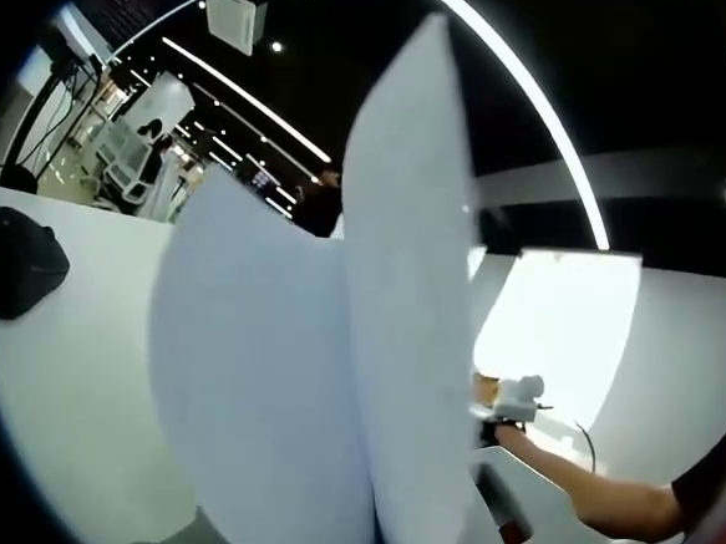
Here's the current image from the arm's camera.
- Camera-to-spot at (355, 80) range?
[A] 486cm [B] 243cm [C] 974cm
- [B] 243cm
- Say how far the spot at (602, 281) is from the spot at (526, 245).
[A] 70cm [B] 128cm
- [B] 128cm
- Quick one: depth of the spot at (602, 281)?
[A] 194cm [B] 298cm
- [A] 194cm
- 100cm — is the spot at (565, 349) closer than that to the camera?
[A] Yes [B] No
- [B] No
- How far into the scene is the spot at (473, 187), counting from the camera?
[A] 119cm [B] 77cm [C] 184cm [D] 286cm
- [D] 286cm
